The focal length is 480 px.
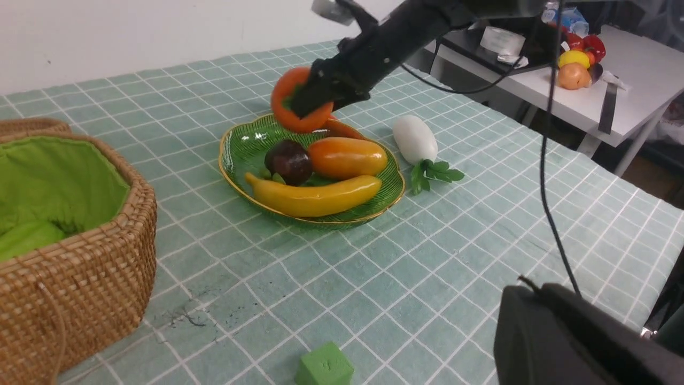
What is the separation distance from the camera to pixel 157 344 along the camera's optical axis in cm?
44.7

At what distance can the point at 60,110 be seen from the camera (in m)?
0.718

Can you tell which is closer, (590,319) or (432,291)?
(590,319)

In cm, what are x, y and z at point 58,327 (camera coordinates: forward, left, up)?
(36.1, 21.4, -9.6)

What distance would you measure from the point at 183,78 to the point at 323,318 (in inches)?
22.93

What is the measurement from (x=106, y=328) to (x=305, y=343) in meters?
0.183

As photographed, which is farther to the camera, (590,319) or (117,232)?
(117,232)

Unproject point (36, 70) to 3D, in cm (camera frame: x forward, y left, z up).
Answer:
(73.0, 46.6, 19.3)

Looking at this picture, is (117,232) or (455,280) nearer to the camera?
(117,232)

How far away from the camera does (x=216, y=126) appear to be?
78.5cm

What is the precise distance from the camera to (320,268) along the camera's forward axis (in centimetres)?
57.8

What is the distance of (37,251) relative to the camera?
0.332m

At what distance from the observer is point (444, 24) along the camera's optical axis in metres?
0.554

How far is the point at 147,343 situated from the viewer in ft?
1.464

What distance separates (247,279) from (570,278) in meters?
0.433

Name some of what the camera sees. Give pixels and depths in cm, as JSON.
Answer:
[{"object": "desk", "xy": [481, 225], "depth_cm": 73.4}, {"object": "carrot", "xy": [342, 128], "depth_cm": 76.4}]

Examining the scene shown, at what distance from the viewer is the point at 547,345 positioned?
0.295 feet

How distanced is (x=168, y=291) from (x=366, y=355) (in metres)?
0.215
